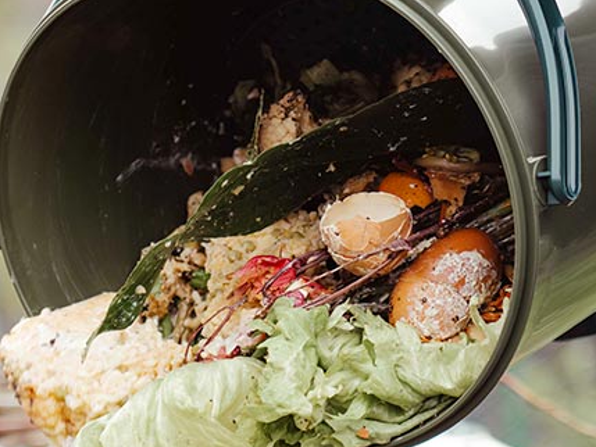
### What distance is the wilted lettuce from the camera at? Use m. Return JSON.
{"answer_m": 1.071}

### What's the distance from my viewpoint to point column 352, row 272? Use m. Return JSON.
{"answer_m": 1.140}

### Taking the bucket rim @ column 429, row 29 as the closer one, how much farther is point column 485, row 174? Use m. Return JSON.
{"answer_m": 0.158}

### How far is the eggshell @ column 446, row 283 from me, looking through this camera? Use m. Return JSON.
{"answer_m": 1.092}

